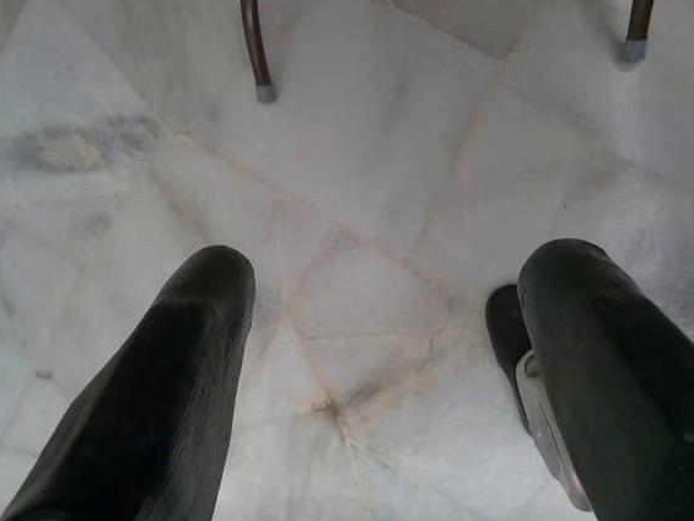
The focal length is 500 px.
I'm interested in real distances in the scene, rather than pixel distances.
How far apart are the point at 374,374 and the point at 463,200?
0.785 ft

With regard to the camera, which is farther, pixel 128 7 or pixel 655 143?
pixel 128 7

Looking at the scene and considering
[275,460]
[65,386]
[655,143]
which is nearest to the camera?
[655,143]

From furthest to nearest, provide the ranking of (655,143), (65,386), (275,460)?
(65,386), (275,460), (655,143)

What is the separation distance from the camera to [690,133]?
562 mm

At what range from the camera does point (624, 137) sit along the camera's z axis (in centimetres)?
57.4

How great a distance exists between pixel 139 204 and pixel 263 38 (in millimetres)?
282

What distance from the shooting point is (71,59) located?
2.394 ft

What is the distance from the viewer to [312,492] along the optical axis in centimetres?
65.0

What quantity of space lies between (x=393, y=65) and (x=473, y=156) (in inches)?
5.98

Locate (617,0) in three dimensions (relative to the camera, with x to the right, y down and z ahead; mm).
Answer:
(314, -302, 575)

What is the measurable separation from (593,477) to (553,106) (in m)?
0.591

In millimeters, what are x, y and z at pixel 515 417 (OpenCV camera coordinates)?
(198, 184, 596)

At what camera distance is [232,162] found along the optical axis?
669 mm

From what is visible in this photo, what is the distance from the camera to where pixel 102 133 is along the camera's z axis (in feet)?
2.349

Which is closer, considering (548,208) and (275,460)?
(548,208)

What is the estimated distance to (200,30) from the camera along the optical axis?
26.71 inches

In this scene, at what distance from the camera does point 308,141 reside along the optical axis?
0.646 meters

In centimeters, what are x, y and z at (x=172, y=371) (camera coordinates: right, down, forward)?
(-2.3, 1.4, 6.6)

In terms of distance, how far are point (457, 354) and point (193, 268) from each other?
1.814 feet

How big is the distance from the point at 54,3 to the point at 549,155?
0.730m

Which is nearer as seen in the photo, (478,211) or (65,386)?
(478,211)

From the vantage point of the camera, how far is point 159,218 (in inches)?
27.36
